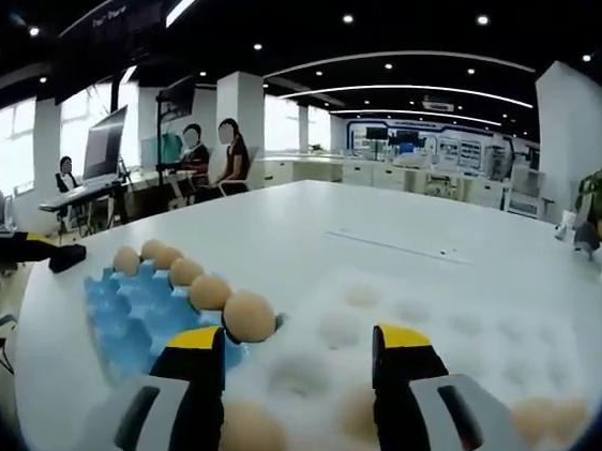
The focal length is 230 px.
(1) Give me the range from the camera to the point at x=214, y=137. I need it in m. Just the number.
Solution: 4.589
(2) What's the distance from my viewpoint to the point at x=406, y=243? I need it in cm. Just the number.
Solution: 38.5
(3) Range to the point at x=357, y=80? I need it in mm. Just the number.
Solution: 4396
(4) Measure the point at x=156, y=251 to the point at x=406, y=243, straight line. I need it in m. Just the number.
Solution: 0.404
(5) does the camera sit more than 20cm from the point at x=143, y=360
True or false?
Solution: False
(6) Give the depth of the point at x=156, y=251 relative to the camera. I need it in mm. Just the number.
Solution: 247
